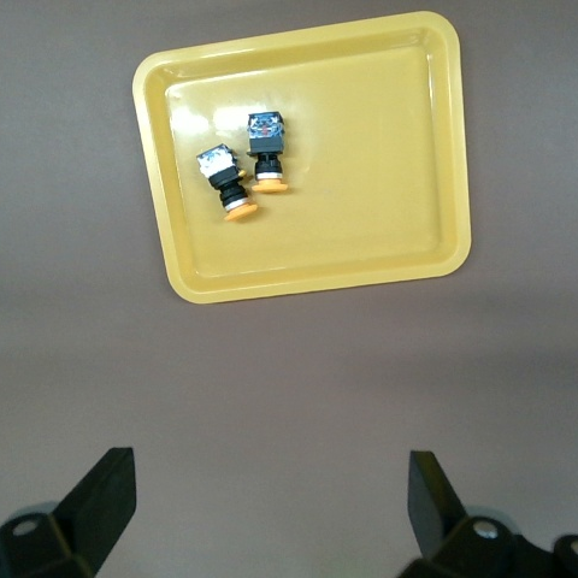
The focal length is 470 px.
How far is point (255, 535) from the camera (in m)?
0.61
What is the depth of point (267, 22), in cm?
48.6
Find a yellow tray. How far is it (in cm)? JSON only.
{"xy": [365, 90], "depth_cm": 49.5}
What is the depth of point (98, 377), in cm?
58.1
